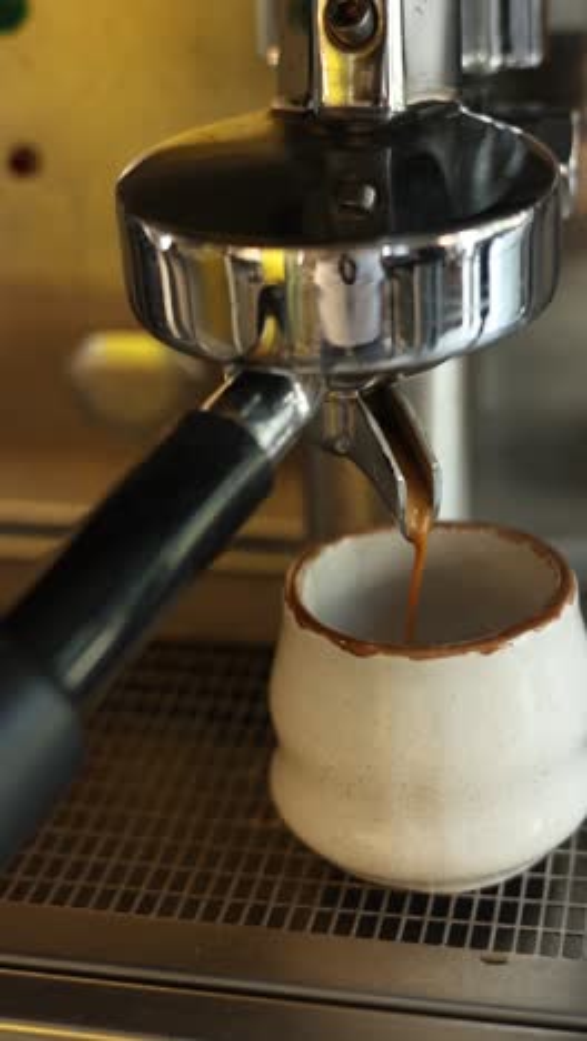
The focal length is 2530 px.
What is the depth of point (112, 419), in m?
0.672
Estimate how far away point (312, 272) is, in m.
0.451
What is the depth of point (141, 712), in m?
0.637
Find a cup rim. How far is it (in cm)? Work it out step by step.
Location: (439, 648)
Endpoints: (290, 610), (576, 588)
Apparent size = sqrt((576 - 290)^2 + (610 - 588)^2) = 287 px
Real size: about 6.2 cm
Depth = focal length * real size / apparent size = 2530 * 6.2 / 287 = 54.7 cm
